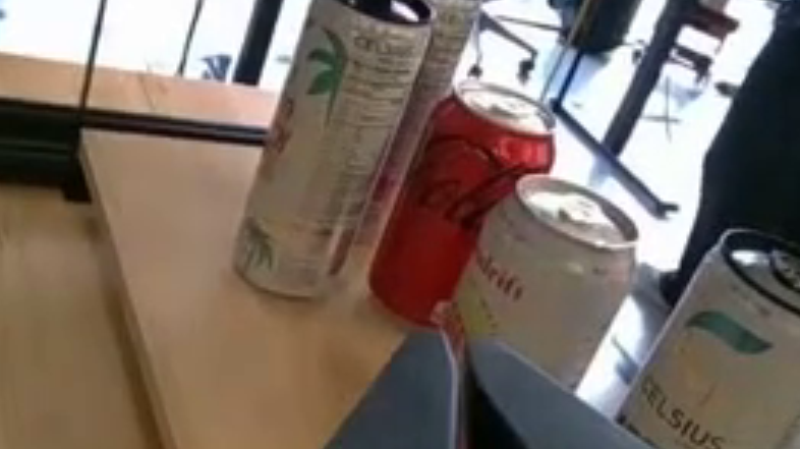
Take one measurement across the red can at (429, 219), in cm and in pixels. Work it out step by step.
Real span ≈ 12.4 cm
Edges: (375, 291), (523, 97)
Apparent span = √((523 - 375)² + (291 - 97)²) = 244 px
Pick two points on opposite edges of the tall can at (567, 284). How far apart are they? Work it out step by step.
Real span ≈ 6.0 cm
Edges: (477, 246), (618, 306)
Apparent span = √((618 - 477)² + (306 - 246)²) = 153 px
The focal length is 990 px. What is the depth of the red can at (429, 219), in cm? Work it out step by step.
Depth = focal length × real span / apparent span = 990 × 12.4 / 244 = 50.3 cm
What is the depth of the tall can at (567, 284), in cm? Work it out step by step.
Depth = focal length × real span / apparent span = 990 × 6.0 / 153 = 38.8 cm
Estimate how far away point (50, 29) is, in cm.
284.7
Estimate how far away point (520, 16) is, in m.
3.545
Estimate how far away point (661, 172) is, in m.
3.437
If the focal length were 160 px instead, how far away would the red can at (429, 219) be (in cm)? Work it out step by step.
Depth = focal length × real span / apparent span = 160 × 12.4 / 244 = 8.1 cm
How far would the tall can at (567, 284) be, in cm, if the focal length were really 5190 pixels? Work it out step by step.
Depth = focal length × real span / apparent span = 5190 × 6.0 / 153 = 203.5 cm
